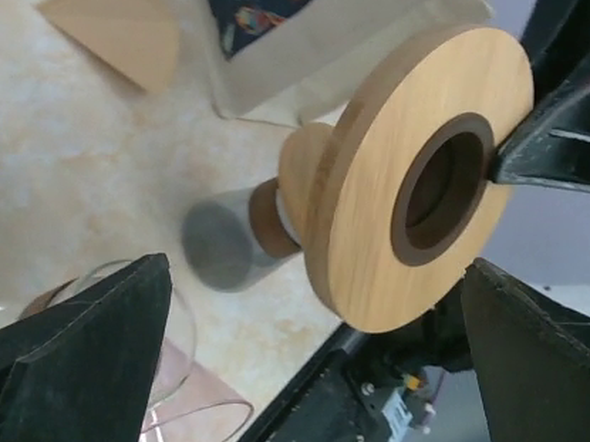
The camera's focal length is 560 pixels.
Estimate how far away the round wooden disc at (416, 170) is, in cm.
18.7
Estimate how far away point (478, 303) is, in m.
0.133
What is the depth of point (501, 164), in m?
0.218
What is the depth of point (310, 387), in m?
0.538
